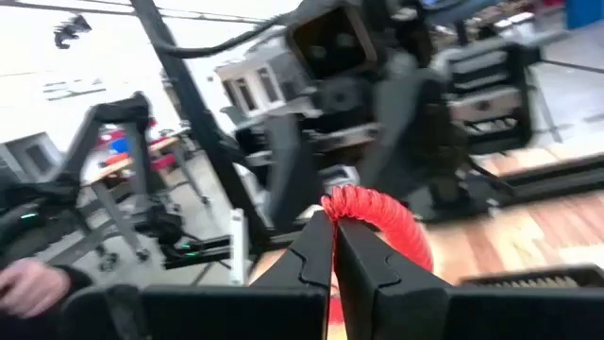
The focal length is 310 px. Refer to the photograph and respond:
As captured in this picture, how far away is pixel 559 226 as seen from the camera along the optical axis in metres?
0.386

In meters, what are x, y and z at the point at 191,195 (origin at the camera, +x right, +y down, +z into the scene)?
(-1.576, 0.357, 4.356)

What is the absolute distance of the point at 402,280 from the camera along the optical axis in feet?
0.198

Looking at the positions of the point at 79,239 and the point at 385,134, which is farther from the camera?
the point at 79,239

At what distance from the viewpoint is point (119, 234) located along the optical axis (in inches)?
121.89

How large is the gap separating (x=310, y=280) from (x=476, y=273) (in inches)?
15.32

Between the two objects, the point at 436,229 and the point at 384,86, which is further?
the point at 436,229

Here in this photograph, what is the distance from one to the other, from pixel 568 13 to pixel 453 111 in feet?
19.713

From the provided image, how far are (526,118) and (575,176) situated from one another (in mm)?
408

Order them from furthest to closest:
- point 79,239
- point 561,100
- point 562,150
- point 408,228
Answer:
point 79,239
point 561,100
point 562,150
point 408,228

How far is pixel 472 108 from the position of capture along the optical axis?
0.527ft

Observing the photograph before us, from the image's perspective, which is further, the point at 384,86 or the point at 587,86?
the point at 587,86

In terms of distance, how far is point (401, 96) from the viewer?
150 mm

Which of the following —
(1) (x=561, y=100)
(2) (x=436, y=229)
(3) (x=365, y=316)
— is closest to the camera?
(3) (x=365, y=316)

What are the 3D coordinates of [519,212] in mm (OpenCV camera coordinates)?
(312, 59, 436)

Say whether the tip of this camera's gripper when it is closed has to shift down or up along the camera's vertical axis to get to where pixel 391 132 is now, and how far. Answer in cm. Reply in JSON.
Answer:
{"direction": "up", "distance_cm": 3.7}

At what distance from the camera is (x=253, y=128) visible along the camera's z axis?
22.5cm

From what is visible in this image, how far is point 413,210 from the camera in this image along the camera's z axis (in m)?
0.504

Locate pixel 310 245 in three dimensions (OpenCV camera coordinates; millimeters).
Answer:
(2, 19, 78)

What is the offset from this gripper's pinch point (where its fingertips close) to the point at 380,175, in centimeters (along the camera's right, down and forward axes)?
(2.4, -1.7, 2.5)

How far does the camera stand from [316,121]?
0.200 m

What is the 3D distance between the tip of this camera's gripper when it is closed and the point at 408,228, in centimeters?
2.6

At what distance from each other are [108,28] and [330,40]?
5451mm

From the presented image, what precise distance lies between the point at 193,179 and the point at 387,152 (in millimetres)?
4230

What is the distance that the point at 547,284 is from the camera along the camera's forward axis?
10.83 inches

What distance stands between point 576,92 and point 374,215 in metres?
3.630

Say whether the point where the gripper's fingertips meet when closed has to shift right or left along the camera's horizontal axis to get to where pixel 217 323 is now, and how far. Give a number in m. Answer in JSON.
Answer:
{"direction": "left", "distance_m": 0.020}
